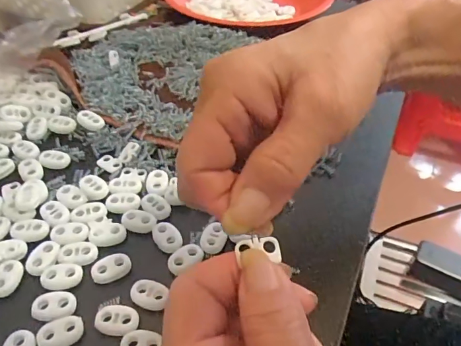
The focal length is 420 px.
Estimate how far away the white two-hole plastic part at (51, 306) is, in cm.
22.3
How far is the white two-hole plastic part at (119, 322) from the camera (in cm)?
21.8
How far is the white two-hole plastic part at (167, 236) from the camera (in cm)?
26.0
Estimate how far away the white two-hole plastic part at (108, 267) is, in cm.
24.3
